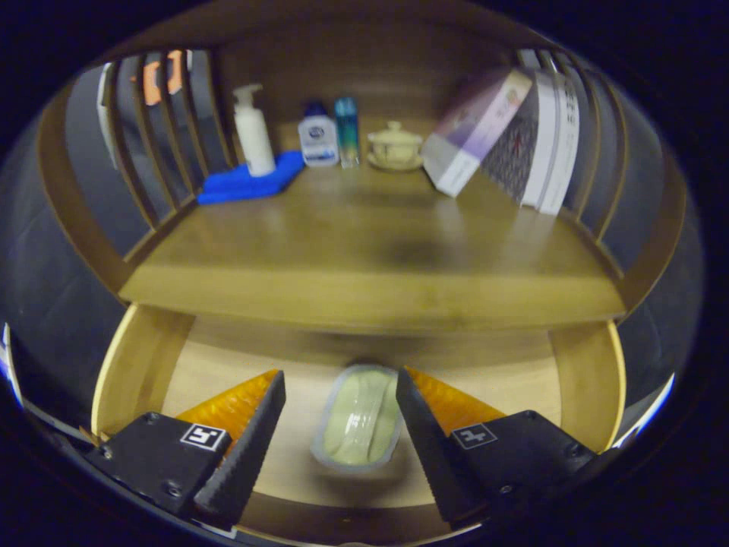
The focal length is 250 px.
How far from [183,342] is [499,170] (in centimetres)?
53.3

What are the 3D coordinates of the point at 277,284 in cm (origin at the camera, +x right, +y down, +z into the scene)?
(-6.4, 0.9, 17.2)

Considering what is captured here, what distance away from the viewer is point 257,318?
0.498 feet

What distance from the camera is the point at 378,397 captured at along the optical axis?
19.3cm

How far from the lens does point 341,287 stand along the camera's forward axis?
0.169 meters

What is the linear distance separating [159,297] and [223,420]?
16.1cm

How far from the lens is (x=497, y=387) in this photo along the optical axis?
21.3cm

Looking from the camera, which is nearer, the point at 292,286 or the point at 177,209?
the point at 292,286

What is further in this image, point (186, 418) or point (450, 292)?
point (450, 292)

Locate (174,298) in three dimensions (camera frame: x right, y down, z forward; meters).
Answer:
(-0.161, 0.025, 0.160)

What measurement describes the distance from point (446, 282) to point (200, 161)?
0.388 meters

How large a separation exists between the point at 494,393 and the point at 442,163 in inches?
12.54

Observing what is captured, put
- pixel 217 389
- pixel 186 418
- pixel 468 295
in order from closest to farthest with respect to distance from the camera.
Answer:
pixel 186 418
pixel 468 295
pixel 217 389

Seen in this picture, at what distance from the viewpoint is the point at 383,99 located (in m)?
0.293

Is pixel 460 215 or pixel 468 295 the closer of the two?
pixel 468 295

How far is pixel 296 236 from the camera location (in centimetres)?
21.6

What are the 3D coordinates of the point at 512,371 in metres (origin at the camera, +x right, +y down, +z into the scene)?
(0.179, 0.129, 0.225)

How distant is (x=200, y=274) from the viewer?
18.1 cm

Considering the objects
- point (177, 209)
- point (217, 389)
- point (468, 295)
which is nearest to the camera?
point (468, 295)

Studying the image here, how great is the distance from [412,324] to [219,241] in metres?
0.206

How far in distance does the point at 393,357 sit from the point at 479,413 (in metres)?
0.172

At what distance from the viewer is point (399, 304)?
0.516ft

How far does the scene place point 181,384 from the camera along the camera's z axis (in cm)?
19.9
